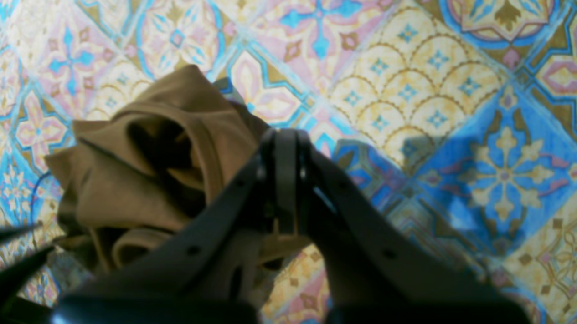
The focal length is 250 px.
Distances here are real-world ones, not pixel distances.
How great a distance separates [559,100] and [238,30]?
0.236m

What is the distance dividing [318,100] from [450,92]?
9.3 cm

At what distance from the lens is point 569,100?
0.163 meters

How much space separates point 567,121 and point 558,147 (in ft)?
0.060

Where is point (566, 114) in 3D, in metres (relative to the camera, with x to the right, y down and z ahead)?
(0.187, -0.032, 0.164)

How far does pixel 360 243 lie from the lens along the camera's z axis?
0.060m

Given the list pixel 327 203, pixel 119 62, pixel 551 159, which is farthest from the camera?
pixel 119 62

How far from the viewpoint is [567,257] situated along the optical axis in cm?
17.7

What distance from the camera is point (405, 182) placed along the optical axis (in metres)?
0.192

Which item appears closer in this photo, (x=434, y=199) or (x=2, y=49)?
(x=434, y=199)

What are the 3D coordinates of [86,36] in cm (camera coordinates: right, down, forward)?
(-19.4, -12.1, 23.7)

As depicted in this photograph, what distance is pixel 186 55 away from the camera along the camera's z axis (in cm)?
21.7

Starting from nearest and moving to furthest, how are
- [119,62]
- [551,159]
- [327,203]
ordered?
1. [327,203]
2. [551,159]
3. [119,62]

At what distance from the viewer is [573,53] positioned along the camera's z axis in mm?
159

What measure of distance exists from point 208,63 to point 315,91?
9.6 cm

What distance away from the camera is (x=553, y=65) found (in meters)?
0.162

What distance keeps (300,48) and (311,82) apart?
28mm

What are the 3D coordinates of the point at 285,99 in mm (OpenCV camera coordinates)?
(-3, -50, 202)

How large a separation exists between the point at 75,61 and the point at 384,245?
32.0cm

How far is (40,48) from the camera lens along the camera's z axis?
25.2 cm

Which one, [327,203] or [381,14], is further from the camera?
[381,14]

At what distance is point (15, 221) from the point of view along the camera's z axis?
29.5 cm
